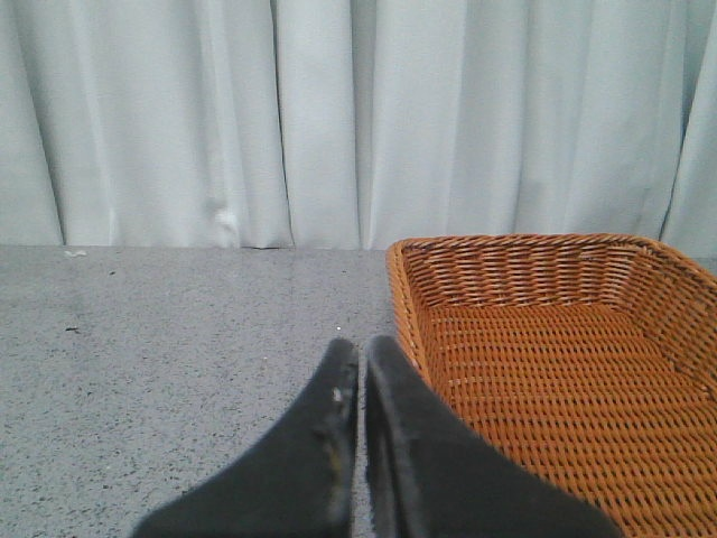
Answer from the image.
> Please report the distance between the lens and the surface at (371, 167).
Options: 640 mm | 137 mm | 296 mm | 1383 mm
640 mm
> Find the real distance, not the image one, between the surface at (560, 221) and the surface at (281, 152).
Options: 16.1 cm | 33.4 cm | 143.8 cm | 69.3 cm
33.4 cm
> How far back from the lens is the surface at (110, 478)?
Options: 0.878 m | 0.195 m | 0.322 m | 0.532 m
0.322 m
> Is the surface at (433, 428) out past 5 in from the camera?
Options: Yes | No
No
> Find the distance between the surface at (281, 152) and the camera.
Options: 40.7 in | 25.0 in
25.0 in
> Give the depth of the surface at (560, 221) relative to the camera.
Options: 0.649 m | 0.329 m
0.649 m
